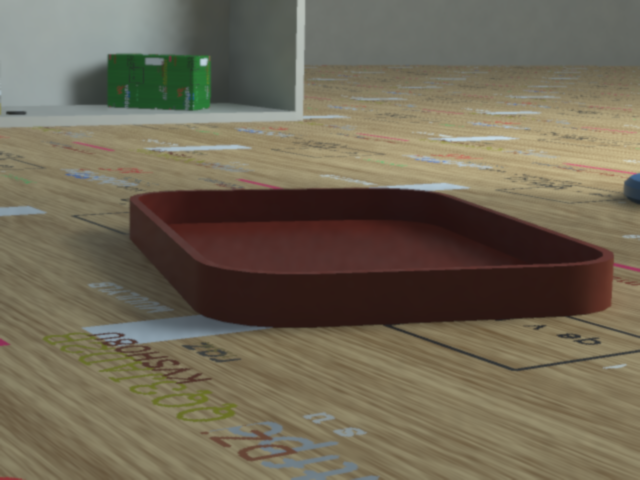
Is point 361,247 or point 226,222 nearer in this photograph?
point 361,247

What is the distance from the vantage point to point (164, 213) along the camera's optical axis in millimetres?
862

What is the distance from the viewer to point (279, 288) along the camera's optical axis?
58.9 centimetres

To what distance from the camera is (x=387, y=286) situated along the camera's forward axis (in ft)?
1.969

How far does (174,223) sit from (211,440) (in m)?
0.447

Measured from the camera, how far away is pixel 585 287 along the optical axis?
0.631 metres

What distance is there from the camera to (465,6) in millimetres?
4701

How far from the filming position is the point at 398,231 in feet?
2.813

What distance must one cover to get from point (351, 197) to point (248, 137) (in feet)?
2.239

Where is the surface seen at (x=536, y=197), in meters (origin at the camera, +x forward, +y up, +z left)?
(1.070, 0.034, -0.174)

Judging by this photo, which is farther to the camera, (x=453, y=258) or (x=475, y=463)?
(x=453, y=258)

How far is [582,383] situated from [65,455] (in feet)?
0.672

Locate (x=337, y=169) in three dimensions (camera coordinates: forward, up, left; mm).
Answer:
(1244, 66, -16)

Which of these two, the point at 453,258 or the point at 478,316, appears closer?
the point at 478,316

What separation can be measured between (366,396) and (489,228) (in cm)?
33.5

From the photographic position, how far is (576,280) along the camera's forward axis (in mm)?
628

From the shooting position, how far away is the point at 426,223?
2.934ft
